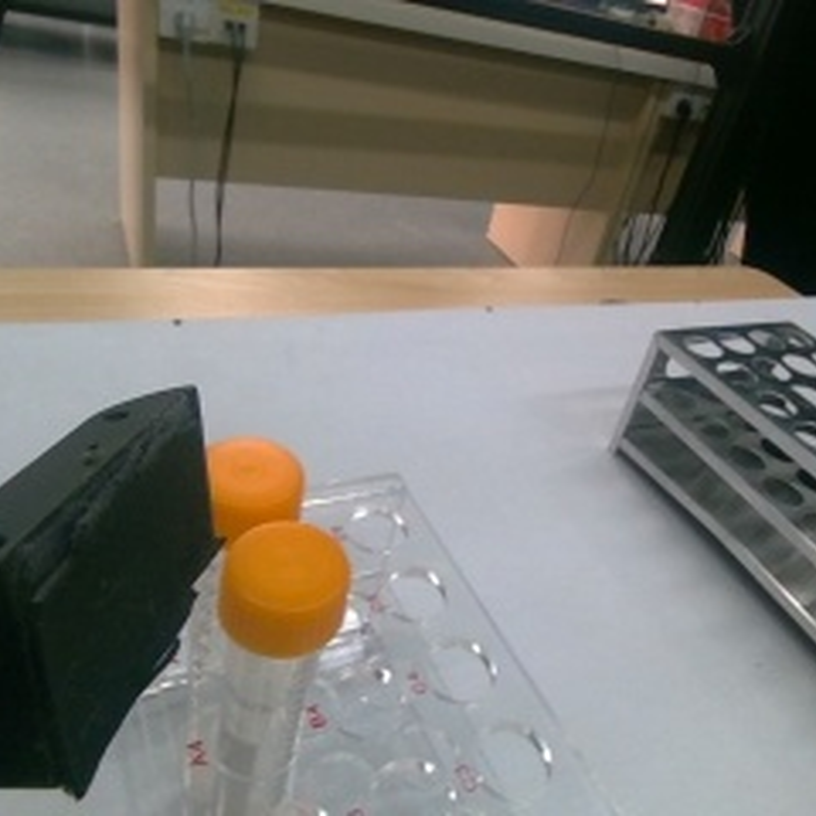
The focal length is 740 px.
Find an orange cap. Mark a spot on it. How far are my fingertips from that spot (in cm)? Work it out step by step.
Where the fingertips would meet: at (530, 421), depth ≈ 11.2 cm
Orange cap: at (287, 566), depth ≈ 12.0 cm
Ahead = object depth − fingertip depth = 12.0 − 11.2 = 0.8 cm
Right of the fingertips ≈ -3.9 cm
Down from the fingertips ≈ 2.4 cm
Total distance = √(ahead² + right² + down²) = √(0.8² + (-3.9)² + 2.4²) = 4.6 cm
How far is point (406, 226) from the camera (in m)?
2.383
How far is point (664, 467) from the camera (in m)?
0.362
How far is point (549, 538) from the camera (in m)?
0.324
